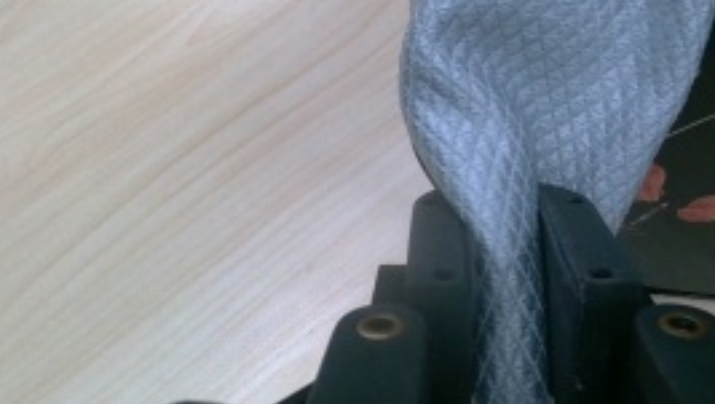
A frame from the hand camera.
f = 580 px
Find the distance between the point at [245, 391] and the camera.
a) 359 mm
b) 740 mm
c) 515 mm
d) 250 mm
d
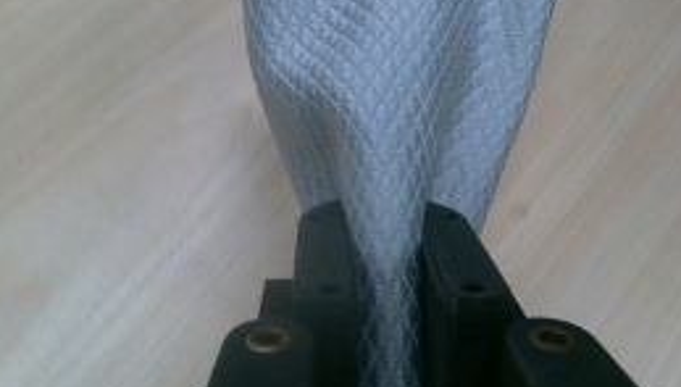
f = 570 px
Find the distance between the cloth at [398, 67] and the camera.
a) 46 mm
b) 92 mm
b
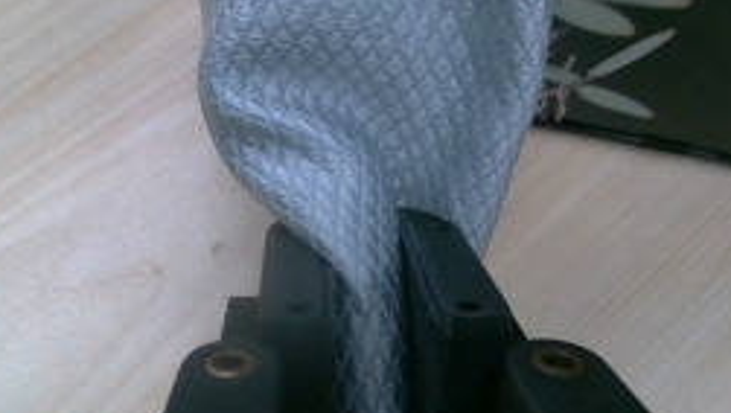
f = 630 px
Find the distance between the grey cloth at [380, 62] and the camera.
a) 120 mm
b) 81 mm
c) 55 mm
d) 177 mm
b
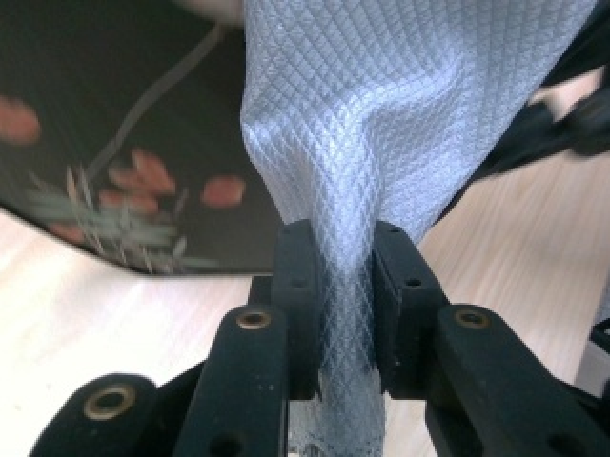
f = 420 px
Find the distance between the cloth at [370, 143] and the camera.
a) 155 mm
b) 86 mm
b
